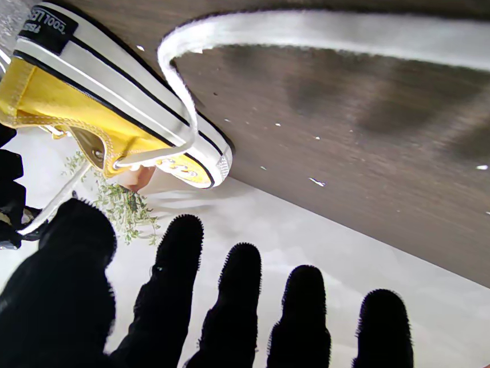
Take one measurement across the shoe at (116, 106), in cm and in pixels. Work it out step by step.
Actual size ≈ 18.1 cm
Opposite edges: (13, 53), (230, 165)
Size in pixels = √((230 - 13)² + (165 - 53)²) = 244 px
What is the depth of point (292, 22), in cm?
8.9
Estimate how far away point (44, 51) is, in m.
0.15
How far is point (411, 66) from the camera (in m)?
0.08
